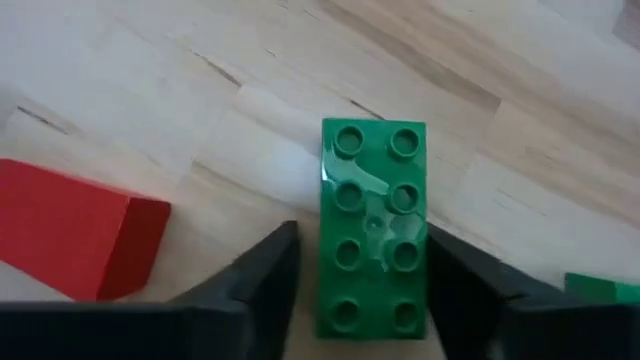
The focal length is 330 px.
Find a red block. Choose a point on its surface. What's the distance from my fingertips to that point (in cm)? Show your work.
Where the fingertips would meet: at (356, 236), depth: about 10.9 cm
Red block: at (83, 226), depth: about 8.0 cm
Forward = object depth - fingertip depth = 8.0 - 10.9 = -2.9 cm
Right of the fingertips: about -7.1 cm
Down from the fingertips: about -0.7 cm
Distance = sqrt(forward^2 + right^2 + down^2) = sqrt((-2.9)^2 + (-7.1)^2 + (-0.7)^2) = 7.7 cm
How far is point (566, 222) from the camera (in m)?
0.11
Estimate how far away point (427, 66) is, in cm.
11.7
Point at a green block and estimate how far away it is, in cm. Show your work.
Pixel: (372, 281)
Opposite edges: (370, 338), (373, 120)
Apparent size = sqrt((373 - 370)^2 + (338 - 120)^2) = 218 px
True size: about 5.8 cm
Depth = focal length * true size / apparent size = 330 * 5.8 / 218 = 8.8 cm
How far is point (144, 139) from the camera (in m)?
0.11
